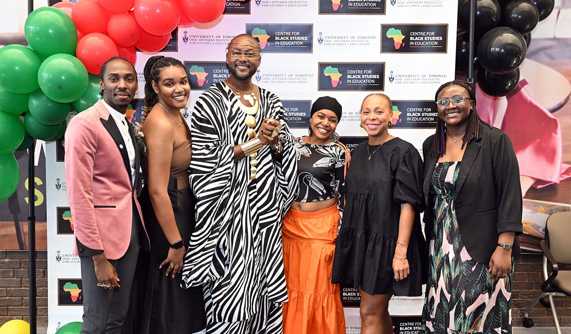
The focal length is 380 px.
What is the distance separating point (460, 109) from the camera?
2.37m

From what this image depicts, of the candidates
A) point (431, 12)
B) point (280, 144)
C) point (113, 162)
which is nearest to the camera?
point (113, 162)

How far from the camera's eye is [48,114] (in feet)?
8.51

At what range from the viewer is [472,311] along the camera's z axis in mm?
2268

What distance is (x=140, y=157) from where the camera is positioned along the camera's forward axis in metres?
2.34

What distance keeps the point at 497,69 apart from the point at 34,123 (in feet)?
12.0

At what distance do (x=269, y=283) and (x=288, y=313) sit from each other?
376 millimetres

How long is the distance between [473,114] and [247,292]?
1.82 metres

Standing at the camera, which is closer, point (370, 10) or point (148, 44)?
point (148, 44)

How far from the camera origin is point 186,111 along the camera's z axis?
12.2 ft

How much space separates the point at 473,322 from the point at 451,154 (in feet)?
3.34

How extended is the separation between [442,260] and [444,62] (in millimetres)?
2003

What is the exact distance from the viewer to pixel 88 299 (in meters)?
2.06

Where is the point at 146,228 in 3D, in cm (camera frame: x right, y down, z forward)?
(-86, 38, 237)

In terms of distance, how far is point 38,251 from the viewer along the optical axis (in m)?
3.86

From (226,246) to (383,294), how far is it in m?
1.10

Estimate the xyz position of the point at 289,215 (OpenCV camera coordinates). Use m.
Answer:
(0.03, 0.36, 2.86)

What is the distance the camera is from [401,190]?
246 cm

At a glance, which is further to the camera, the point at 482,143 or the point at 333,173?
the point at 333,173

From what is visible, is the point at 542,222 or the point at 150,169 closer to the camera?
the point at 150,169

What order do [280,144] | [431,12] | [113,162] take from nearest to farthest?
[113,162]
[280,144]
[431,12]

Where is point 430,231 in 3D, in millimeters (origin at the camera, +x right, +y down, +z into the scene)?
(971, 430, 2555)

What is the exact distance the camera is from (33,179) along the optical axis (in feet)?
9.87
